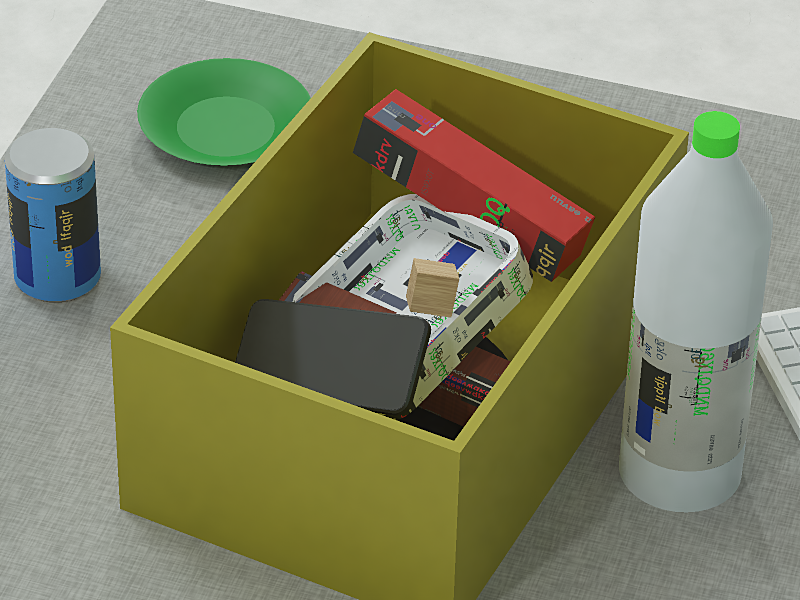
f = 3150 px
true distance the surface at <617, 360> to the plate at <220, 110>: 1.5 feet
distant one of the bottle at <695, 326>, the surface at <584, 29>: the surface at <584, 29>
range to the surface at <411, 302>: 7.1 feet
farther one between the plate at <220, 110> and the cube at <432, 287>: the plate
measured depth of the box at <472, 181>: 7.3 feet
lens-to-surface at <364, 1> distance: 13.2 feet
